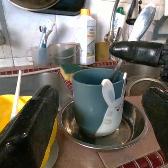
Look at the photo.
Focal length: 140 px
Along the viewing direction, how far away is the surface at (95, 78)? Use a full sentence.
Measured from the camera, the surface at (95, 78) is 26.2 cm away.
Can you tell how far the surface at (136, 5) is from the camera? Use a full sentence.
The image puts the surface at (136, 5) at a depth of 48.6 cm.
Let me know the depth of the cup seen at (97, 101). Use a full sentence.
Looking through the camera, the cup seen at (97, 101) is about 19.3 cm away.
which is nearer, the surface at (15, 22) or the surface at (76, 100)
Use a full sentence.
Out of the surface at (15, 22) and the surface at (76, 100), closest to the camera is the surface at (76, 100).
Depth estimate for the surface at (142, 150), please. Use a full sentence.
Measured from the camera, the surface at (142, 150) is 20.4 cm away.
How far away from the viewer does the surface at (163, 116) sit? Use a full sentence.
The depth at the surface at (163, 116) is 7.4 cm.
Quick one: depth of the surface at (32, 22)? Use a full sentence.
The z-distance from the camera to the surface at (32, 22) is 57.7 cm.
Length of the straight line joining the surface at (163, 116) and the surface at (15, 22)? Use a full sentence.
The real-world distance between the surface at (163, 116) and the surface at (15, 22) is approximately 62.8 cm.
